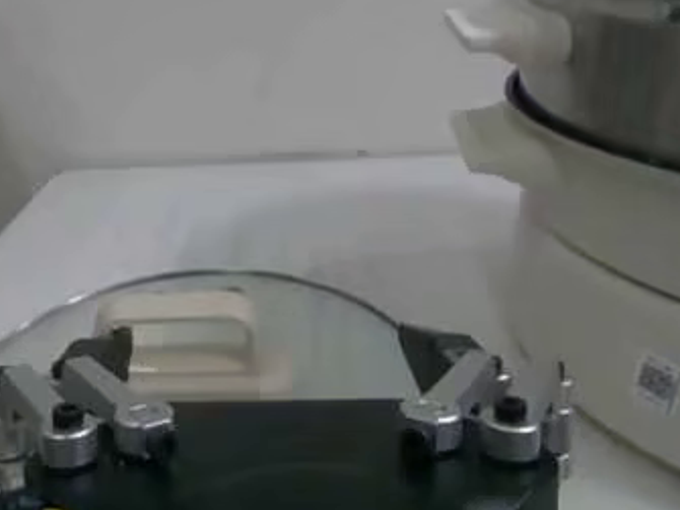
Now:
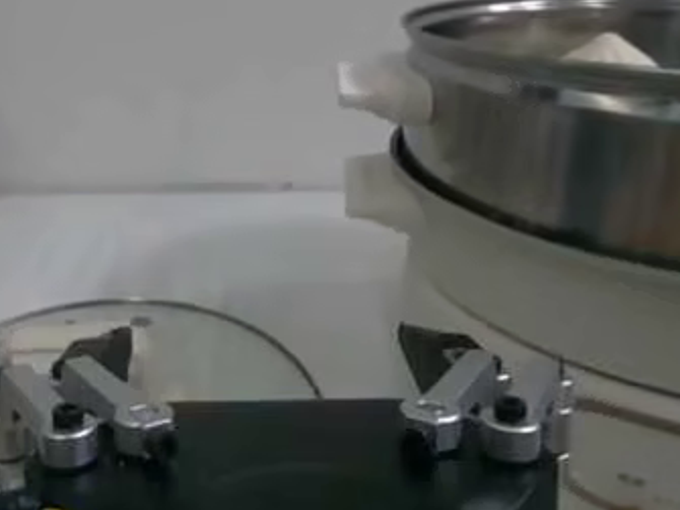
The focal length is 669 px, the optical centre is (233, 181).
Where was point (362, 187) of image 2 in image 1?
[477, 141]
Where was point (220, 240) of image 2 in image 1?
[299, 208]
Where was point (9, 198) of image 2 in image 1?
[77, 171]
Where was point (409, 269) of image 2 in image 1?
[527, 227]
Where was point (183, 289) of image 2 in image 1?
[268, 257]
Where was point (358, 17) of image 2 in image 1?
out of view
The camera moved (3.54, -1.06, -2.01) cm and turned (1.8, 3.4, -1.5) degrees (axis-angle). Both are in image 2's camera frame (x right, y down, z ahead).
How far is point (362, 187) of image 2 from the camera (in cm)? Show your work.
Match in image 1: (477, 141)
Lens distortion: small
With the camera's turn undone = (477, 141) rotated by (-1.8, -3.4, 1.5) degrees = (433, 168)
Disparity in x = 433 − 362 = 71 px
Pixels from centre = 433 − 233 = 200 px
Depth = (focal length × move right − pixels from centre × move ahead) ÷ disparity = (669 × 3.54 − 200 × (-2.01)) ÷ 71 = (2368.26 − (-402)) ÷ 71 = 2770.26 ÷ 71 = 39.0 cm
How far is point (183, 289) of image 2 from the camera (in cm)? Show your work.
Match in image 1: (268, 257)
Lens distortion: small
With the camera's turn undone = (268, 257) rotated by (-1.8, -3.4, 1.5) degrees = (226, 279)
Disparity in x = 226 − 183 = 43 px
Pixels from centre = 226 − 233 = -7 px
Depth = (focal length × move right − pixels from centre × move ahead) ÷ disparity = (669 × 3.54 − (-7) × (-2.01)) ÷ 43 = (2368.26 − 14.07) ÷ 43 = 2354.19 ÷ 43 = 54.7 cm
